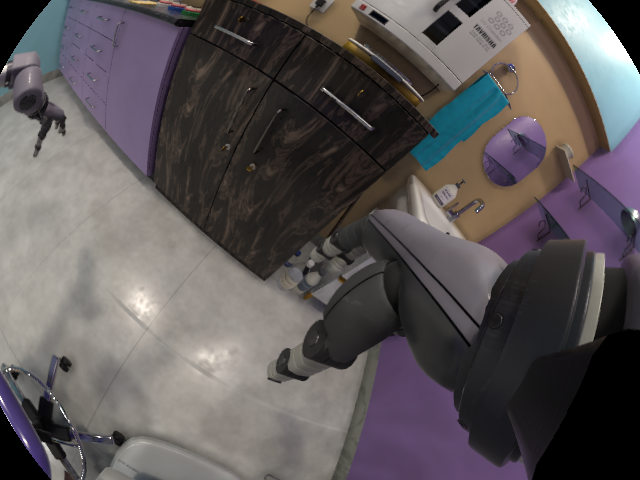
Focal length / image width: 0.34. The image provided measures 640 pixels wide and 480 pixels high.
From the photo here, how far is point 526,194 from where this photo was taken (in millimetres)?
763

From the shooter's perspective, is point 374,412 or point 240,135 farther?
point 374,412

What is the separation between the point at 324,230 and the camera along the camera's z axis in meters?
1.346

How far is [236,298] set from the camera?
0.941 meters

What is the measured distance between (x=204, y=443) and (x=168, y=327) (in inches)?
19.87

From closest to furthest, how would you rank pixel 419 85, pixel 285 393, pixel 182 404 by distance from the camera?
pixel 182 404 < pixel 419 85 < pixel 285 393

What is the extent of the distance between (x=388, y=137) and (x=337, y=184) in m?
0.201

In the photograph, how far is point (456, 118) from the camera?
67.0 centimetres

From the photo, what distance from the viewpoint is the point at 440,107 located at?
71.9 centimetres

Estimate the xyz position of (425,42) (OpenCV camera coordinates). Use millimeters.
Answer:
(345, -645, 438)

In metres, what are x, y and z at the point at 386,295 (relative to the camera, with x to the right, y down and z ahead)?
(0.024, 0.020, 0.074)

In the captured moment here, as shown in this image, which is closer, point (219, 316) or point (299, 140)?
point (299, 140)

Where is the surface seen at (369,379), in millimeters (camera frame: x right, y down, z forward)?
(284, 800, 1046)

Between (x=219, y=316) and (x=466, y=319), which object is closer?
(x=466, y=319)

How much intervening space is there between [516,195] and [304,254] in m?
1.300

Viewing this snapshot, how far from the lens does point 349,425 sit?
871 millimetres

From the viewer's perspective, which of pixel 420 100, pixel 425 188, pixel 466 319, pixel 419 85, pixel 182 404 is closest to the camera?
pixel 466 319

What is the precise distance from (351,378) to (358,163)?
1.118 m

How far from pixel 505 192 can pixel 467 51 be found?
733 millimetres

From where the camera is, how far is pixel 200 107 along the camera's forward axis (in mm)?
559

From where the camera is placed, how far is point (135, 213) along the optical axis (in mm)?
790

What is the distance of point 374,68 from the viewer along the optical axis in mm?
436

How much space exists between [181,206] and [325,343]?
1.081 metres
